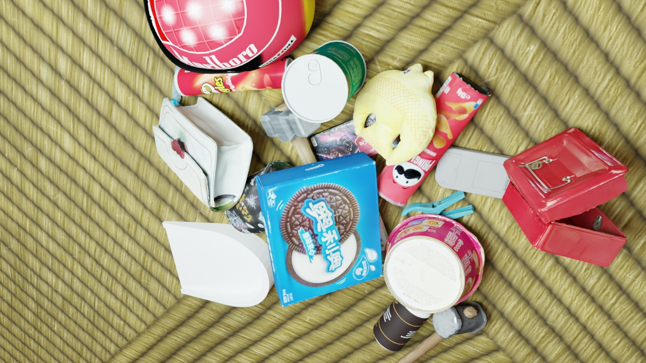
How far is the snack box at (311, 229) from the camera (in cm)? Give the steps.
Edges: (314, 162), (338, 290)
Real span across the view ≈ 22.4 cm
Span in the image = √((338 - 314)² + (290 - 162)²) = 130 px
Focal length ≈ 460 px
Depth = focal length × real span / span in the image = 460 × 22.4 / 130 = 79.3 cm
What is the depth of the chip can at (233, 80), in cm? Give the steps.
Edges: (173, 83), (284, 73)
Real span across the view ≈ 19.6 cm
Span in the image = √((284 - 173)² + (83 - 73)²) = 111 px
Depth = focal length × real span / span in the image = 460 × 19.6 / 111 = 81.2 cm
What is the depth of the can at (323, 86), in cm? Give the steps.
Edges: (285, 104), (365, 61)
Real span across the view ≈ 14.2 cm
Span in the image = √((365 - 285)² + (104 - 61)²) = 91 px
Depth = focal length × real span / span in the image = 460 × 14.2 / 91 = 71.8 cm
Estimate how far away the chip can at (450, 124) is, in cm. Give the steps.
Edges: (472, 81), (384, 199)
Real span across the view ≈ 24.3 cm
Span in the image = √((472 - 384)² + (199 - 81)²) = 147 px
Depth = focal length × real span / span in the image = 460 × 24.3 / 147 = 76.0 cm
